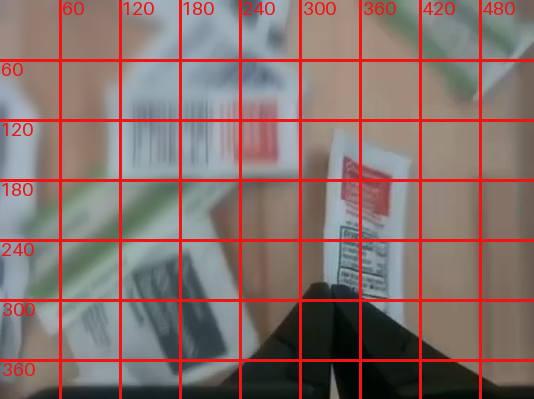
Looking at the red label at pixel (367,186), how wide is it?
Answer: 18 millimetres
